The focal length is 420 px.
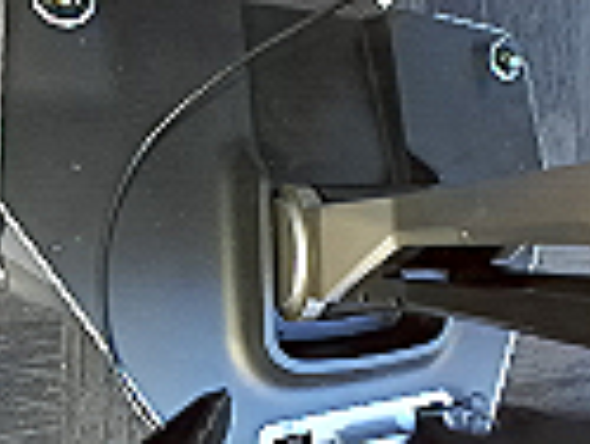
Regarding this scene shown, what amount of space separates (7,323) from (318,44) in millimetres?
579

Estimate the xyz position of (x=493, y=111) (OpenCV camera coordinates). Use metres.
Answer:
(0.264, -0.148, 0.574)

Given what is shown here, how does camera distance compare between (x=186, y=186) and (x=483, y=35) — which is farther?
(x=483, y=35)

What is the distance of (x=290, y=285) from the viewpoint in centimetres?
35.7

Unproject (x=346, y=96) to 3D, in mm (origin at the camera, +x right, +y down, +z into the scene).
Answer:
(64, -155, 529)

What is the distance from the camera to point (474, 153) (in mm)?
548

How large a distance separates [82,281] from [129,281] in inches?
1.48

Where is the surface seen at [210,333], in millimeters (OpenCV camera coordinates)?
(-77, 101, 380)

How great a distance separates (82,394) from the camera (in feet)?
2.03

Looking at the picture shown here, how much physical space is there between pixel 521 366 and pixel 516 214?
92.1 centimetres

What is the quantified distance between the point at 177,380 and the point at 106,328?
0.08m

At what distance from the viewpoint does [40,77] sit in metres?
0.37

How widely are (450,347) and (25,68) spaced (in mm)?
509

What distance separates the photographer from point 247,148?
0.43 metres

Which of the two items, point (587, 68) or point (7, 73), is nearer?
point (7, 73)

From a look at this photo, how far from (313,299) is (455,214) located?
0.15 m

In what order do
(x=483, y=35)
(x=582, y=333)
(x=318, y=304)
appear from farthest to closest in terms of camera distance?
(x=483, y=35) → (x=318, y=304) → (x=582, y=333)

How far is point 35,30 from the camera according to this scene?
0.37 meters

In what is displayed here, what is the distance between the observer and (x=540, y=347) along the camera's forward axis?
0.97 m

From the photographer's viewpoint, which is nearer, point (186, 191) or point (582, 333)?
point (582, 333)

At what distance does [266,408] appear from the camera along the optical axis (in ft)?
1.27

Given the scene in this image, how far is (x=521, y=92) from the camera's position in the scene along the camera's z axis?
60.0cm

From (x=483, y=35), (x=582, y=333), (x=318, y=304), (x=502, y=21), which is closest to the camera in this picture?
(x=582, y=333)
